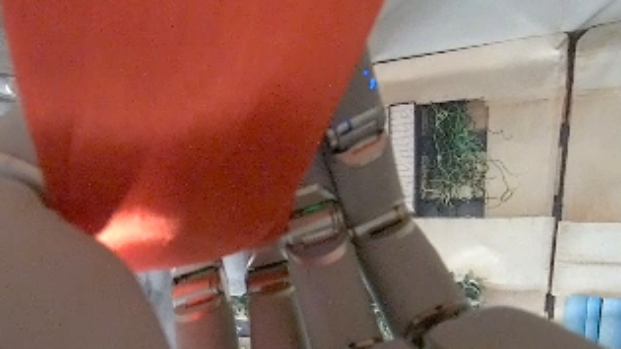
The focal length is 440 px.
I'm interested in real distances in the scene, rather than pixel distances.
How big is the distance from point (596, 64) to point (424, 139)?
166 mm

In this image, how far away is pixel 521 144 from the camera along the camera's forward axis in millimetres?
571

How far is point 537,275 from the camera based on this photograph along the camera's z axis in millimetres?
578

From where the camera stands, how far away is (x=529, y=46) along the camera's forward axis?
1.851ft

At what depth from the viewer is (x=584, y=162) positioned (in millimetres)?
551

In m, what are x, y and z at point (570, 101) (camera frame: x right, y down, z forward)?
(0.263, -0.063, 0.555)

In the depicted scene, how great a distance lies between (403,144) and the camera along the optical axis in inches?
23.93

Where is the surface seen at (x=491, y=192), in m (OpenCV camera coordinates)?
(0.205, 0.025, 0.581)

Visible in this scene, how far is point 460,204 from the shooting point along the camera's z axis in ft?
1.937

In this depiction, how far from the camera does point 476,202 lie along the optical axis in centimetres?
58.6

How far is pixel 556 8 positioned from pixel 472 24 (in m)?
0.075

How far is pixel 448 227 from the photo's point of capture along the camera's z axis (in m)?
0.596

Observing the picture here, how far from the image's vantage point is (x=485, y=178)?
22.94 inches

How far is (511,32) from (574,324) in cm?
31.4

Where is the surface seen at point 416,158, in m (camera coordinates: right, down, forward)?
(0.126, -0.013, 0.603)
